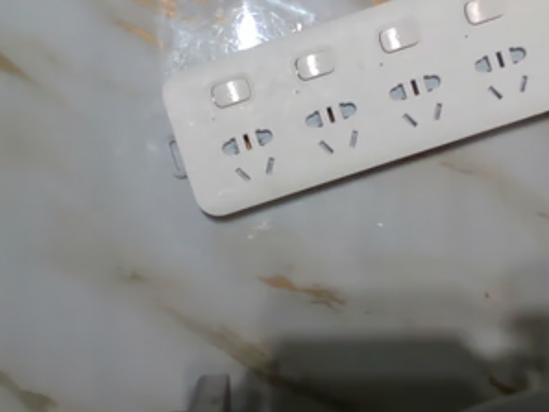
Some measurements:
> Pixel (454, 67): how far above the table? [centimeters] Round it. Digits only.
3
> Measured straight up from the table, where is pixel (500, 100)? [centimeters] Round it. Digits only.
3
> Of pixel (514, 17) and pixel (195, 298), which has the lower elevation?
pixel (195, 298)
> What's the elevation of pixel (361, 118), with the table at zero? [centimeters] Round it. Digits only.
3
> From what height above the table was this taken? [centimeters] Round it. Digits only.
43
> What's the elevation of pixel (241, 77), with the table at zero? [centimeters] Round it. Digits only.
3
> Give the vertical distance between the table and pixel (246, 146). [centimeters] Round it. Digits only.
3
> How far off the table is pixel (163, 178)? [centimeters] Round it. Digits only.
0
